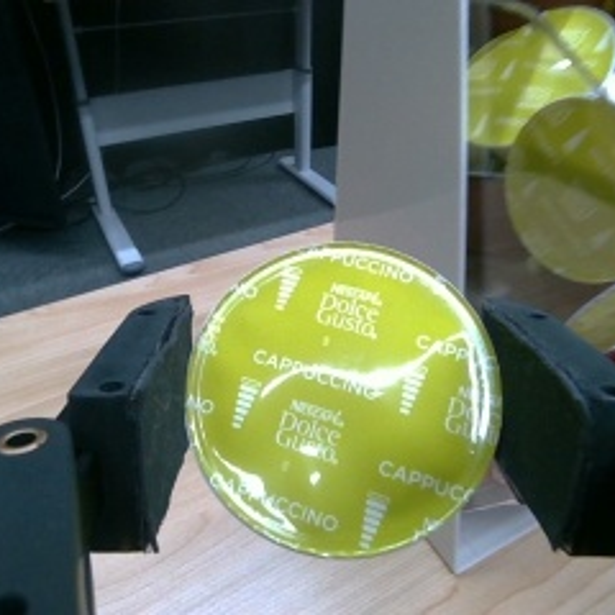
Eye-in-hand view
In this image, the depth of the yellow lid located at (344, 401) is roughly 8.4 cm.
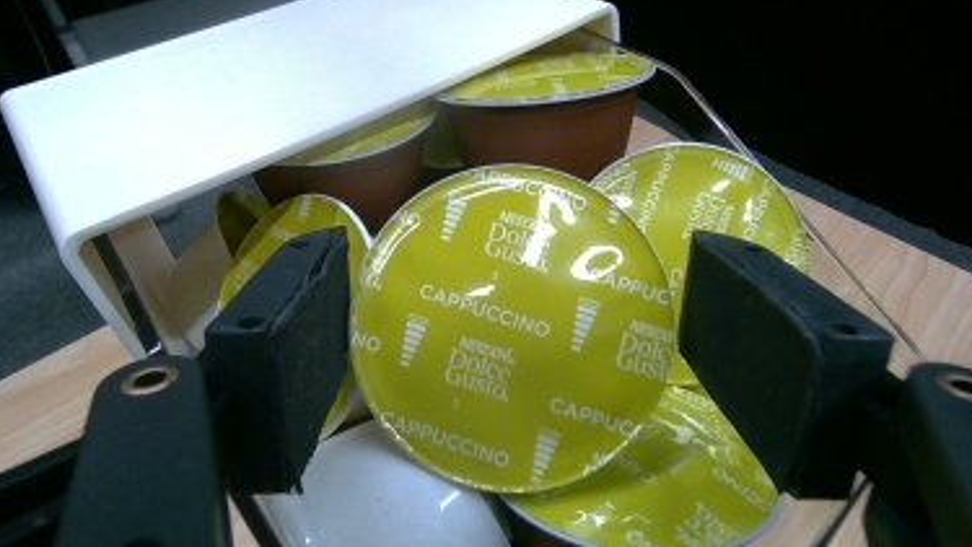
In this image, the depth of the yellow lid located at (511, 317) is roughly 7.9 cm.
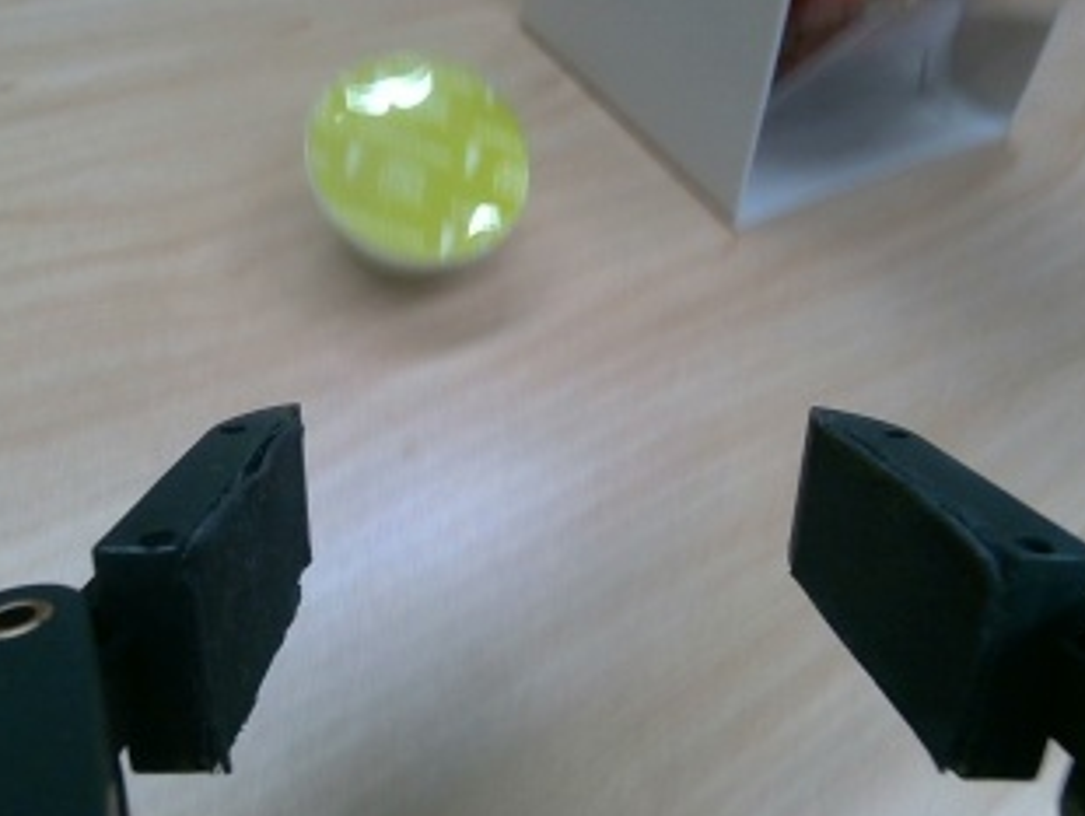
In this image, the depth of the yellow lid located at (418, 141) is roughly 18.0 cm.
